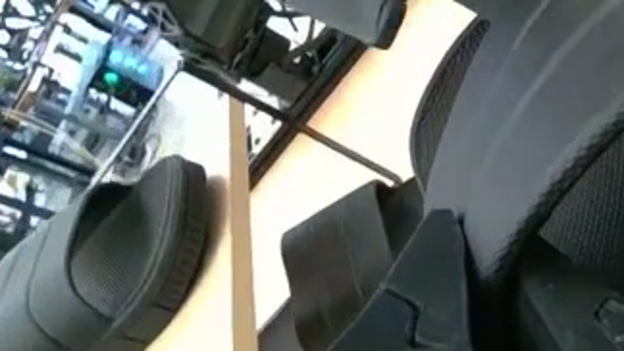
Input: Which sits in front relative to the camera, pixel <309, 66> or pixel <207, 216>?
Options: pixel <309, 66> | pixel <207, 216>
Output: pixel <207, 216>
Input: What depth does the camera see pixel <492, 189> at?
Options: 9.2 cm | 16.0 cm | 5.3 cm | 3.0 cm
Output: 9.2 cm
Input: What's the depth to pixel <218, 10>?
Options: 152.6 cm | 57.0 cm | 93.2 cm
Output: 57.0 cm
